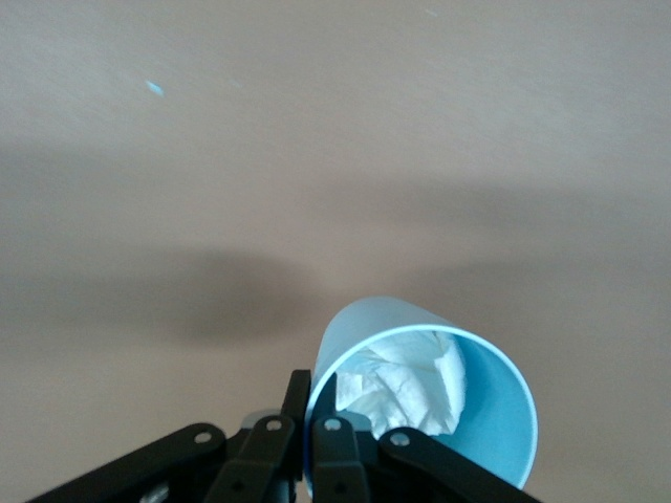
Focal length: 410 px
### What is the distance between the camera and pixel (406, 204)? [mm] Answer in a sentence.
I'd say 293 mm.

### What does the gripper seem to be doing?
It seems to be picking up or moving a light blue cup.

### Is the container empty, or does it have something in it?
It has some crumpled white material in it.

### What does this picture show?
A black gripper holds the rim of a light blue cup with crumpled white material inside, above a plain beige-grey surface.

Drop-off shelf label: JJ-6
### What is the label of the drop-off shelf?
JJ-6

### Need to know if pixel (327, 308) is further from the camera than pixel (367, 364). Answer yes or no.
Yes

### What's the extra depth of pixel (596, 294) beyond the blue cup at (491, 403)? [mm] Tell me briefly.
by 159 mm

